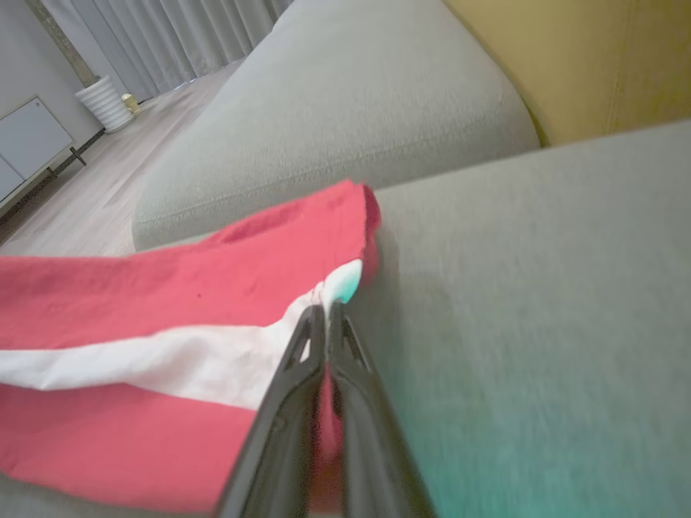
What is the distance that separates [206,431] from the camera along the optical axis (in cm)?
12.6

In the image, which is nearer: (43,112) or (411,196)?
(411,196)

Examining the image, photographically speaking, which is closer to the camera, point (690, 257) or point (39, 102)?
point (690, 257)

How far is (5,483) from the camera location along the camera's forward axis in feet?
0.523

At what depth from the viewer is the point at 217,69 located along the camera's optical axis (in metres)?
3.427

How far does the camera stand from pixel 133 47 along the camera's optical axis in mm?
3324

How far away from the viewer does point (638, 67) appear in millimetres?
302

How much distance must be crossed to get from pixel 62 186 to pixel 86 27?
6.346 ft

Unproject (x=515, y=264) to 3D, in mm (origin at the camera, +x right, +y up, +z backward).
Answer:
(78, -3, -168)

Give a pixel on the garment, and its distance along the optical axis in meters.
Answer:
(78, 302), 0.183 meters

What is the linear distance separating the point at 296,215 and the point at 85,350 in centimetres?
12.5

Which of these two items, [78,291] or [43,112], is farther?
[43,112]

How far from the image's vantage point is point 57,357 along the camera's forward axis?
154 mm

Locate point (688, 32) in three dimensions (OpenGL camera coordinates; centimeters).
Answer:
(25.3, 16.8, -27.2)

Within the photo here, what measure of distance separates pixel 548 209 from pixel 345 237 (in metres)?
0.111

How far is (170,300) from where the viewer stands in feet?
0.585

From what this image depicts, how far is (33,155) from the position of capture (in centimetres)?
209.4

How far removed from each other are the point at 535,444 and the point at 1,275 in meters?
0.268
